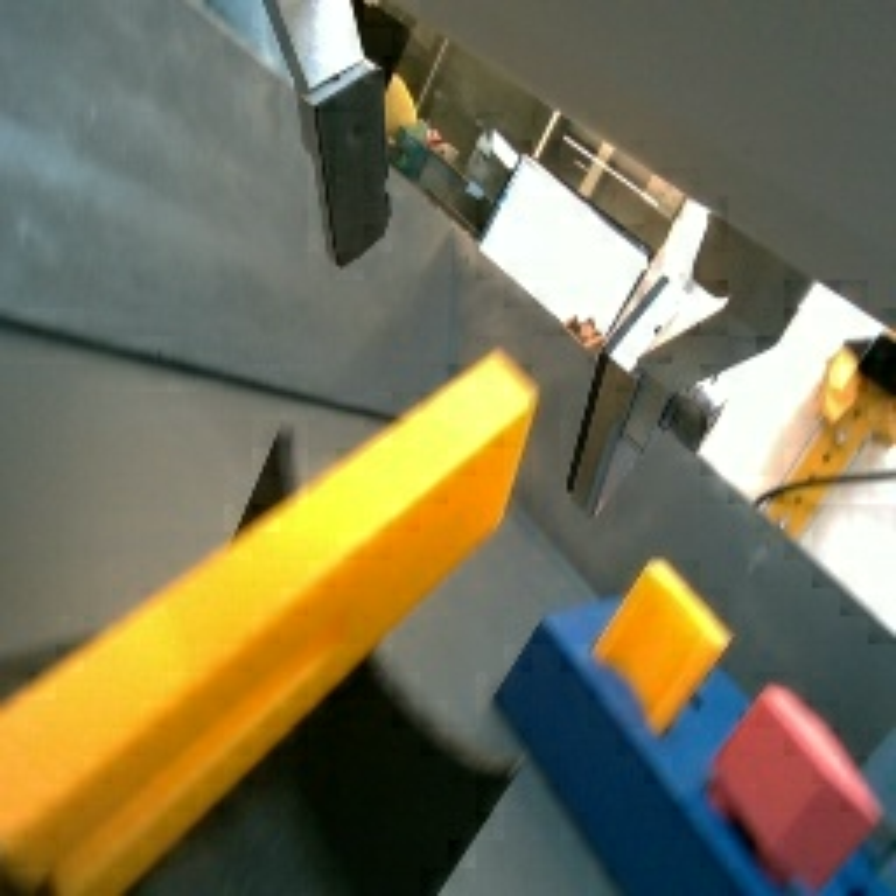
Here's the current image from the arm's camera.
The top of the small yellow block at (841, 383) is 0.276 m above the table.
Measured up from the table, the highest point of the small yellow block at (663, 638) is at 0.098 m.
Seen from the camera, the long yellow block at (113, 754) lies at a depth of 0.103 m.
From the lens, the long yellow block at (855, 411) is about 0.514 m away.
